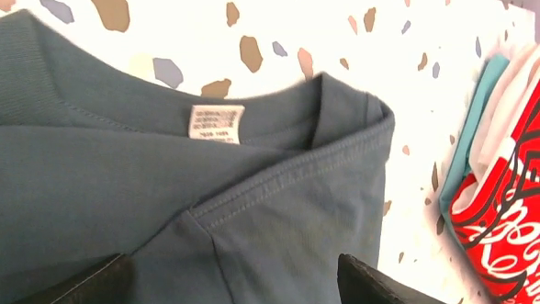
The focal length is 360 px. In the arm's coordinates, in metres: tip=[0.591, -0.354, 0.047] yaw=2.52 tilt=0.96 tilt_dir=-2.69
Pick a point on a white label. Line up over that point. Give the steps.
White label: at (214, 122)
Going straight down, the gripper lands at: (209, 253)
Gap right in the picture: about 0.007 m
Gap up in the picture: about 0.060 m
Picture right, in the arm's axes = (cos(yaw), sin(yaw)) = (cos(2.52), sin(2.52)) = (-0.813, 0.582)
Picture up, in the arm's axes = (-sin(yaw), cos(yaw)) = (-0.582, -0.813)
Move = gap right * picture right + gap up * picture up = 0.007 * (-0.813, 0.582) + 0.060 * (-0.582, -0.813) = (-0.041, -0.045) m
Target = tip + move = (0.591, -0.354) + (-0.041, -0.045) = (0.550, -0.399) m
Distance to move = sqrt((-0.041)^2 + (-0.045)^2) = 0.061 m
Lined up before the move (within 0.02 m)? 0.061 >= 0.02, so no
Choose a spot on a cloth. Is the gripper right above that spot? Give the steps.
Cloth: at (459, 168)
Going straight down, the gripper lands at: (209, 253)
Gap right in the picture: about 0.261 m
Gap up in the picture: about 0.048 m
Picture right, in the arm's axes = (cos(yaw), sin(yaw)) = (cos(2.52), sin(2.52)) = (-0.813, 0.582)
Picture up, in the arm's axes = (-sin(yaw), cos(yaw)) = (-0.582, -0.813)
Move = gap right * picture right + gap up * picture up = 0.261 * (-0.813, 0.582) + 0.048 * (-0.582, -0.813) = (-0.240, 0.113) m
Target = tip + move = (0.591, -0.354) + (-0.240, 0.113) = (0.351, -0.241) m
Distance to move = sqrt((-0.240)^2 + 0.113^2) = 0.265 m
Lined up (within 0.02 m)? 0.265 >= 0.02, so no
